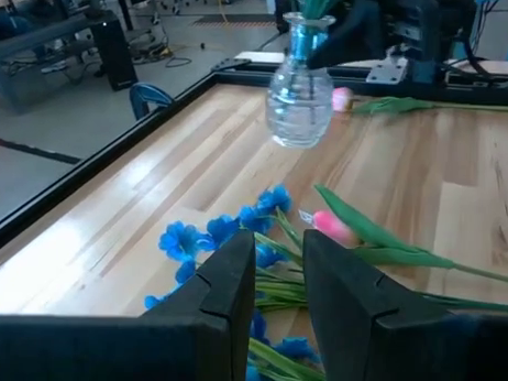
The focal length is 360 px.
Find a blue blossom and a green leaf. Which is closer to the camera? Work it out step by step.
Blue blossom: pixel (183, 241), depth ≈ 32.7 cm
Green leaf: pixel (373, 233), depth ≈ 29.6 cm
Comparison: 29.6 < 32.7
Closer: green leaf
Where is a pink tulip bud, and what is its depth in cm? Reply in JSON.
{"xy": [341, 93], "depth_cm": 52.2}
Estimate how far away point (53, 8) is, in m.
3.33
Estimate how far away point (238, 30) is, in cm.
423.8
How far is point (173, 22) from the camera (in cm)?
500.8
